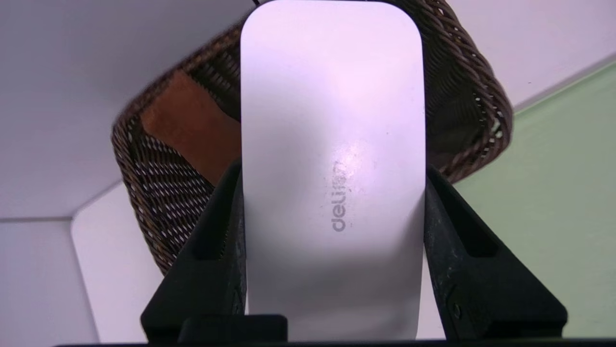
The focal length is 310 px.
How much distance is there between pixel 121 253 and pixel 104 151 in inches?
6.01

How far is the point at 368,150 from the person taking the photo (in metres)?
0.115

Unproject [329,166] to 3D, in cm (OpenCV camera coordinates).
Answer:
(0.8, -0.3, 11.5)

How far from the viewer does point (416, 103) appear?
11.7 centimetres

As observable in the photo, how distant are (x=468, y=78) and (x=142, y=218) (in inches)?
11.26

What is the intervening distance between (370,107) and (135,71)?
23.5 cm

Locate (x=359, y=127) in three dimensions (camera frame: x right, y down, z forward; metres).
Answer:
(0.019, -0.017, 0.115)

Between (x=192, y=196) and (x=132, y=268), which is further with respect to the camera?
(x=132, y=268)

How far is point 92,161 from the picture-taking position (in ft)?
1.153

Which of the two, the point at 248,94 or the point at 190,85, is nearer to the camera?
the point at 248,94

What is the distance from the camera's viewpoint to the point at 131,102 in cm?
28.7

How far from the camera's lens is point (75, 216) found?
0.449m

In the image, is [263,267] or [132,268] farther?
[132,268]

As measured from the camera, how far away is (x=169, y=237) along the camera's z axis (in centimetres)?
28.2

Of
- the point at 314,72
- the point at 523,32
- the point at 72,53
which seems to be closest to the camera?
the point at 314,72

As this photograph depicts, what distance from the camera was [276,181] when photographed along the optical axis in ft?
0.382

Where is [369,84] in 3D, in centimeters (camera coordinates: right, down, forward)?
(2.3, -3.3, 11.4)

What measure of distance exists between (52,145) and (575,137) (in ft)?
1.595

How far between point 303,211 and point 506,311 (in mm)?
68

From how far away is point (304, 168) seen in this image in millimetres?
116

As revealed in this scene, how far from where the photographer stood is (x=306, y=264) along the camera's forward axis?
0.119 metres

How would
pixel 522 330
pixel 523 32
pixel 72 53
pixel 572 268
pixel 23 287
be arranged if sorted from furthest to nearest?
1. pixel 23 287
2. pixel 523 32
3. pixel 572 268
4. pixel 72 53
5. pixel 522 330

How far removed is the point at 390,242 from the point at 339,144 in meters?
0.042
